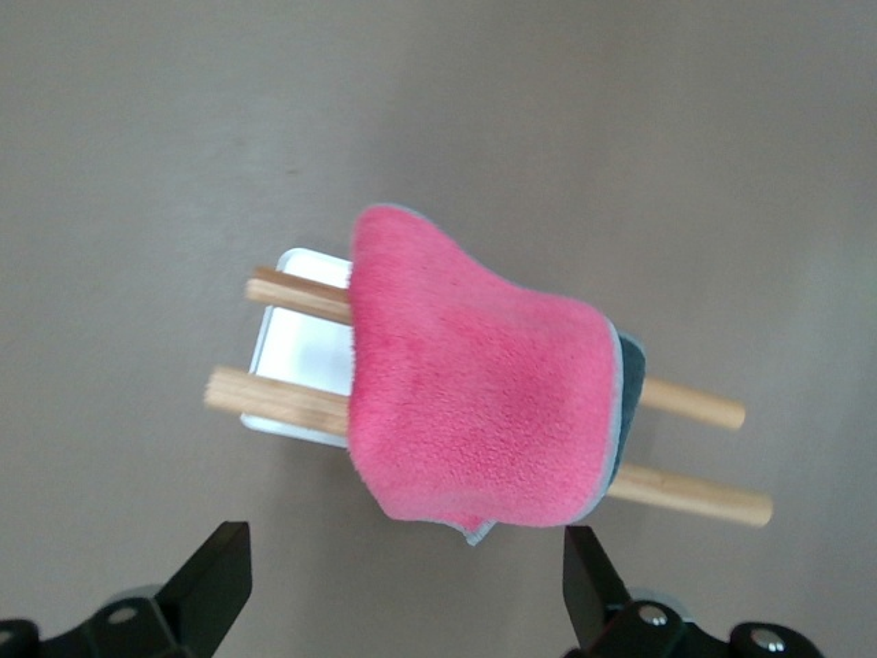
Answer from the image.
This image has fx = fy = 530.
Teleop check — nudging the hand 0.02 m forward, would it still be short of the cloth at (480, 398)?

Yes.

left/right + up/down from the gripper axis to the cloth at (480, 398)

Go 0.024 m to the right and 0.036 m up.

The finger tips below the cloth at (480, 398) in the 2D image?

Yes.

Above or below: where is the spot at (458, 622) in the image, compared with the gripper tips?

The spot at (458, 622) appears below the gripper tips in the image.

